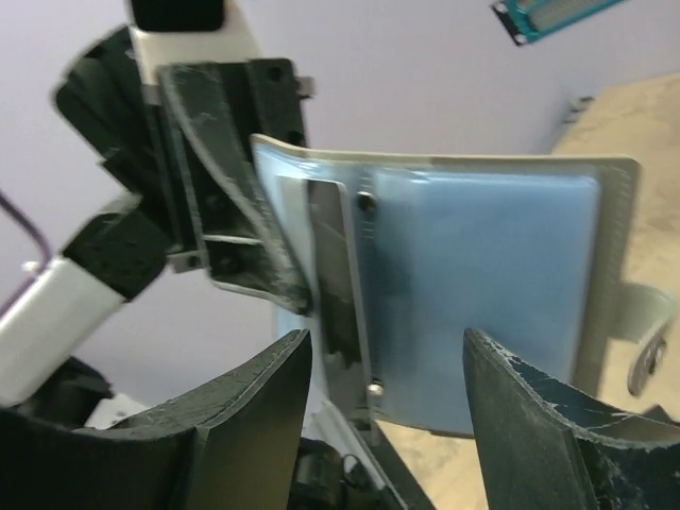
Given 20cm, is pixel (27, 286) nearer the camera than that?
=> No.
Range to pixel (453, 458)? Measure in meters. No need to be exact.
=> 0.52m.
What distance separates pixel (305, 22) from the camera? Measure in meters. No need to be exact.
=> 0.71m.
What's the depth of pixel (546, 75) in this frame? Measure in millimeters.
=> 845mm.
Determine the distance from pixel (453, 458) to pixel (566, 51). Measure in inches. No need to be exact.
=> 28in.
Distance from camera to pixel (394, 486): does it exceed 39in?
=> No.
